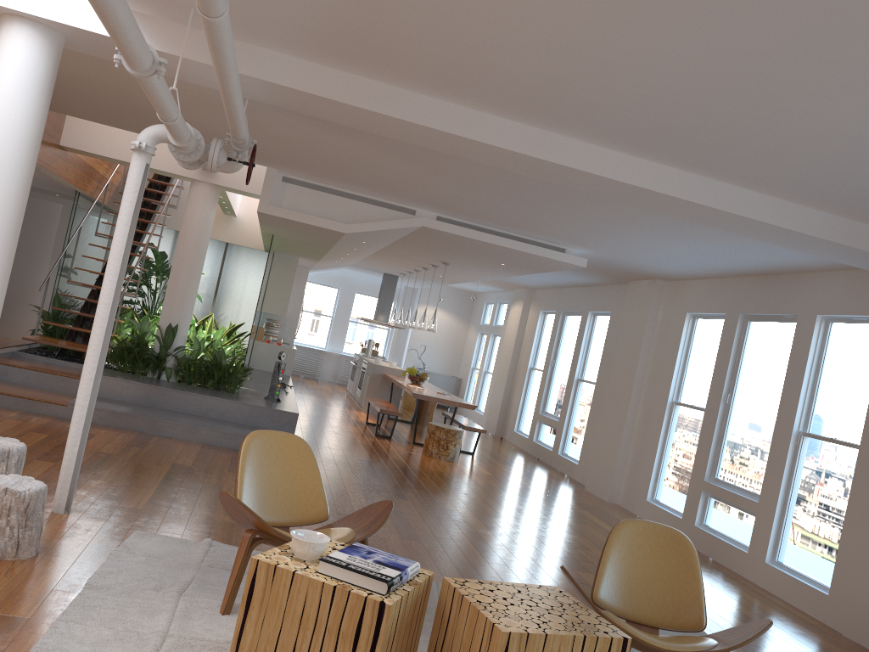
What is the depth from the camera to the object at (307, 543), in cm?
282.3
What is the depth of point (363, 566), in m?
2.766
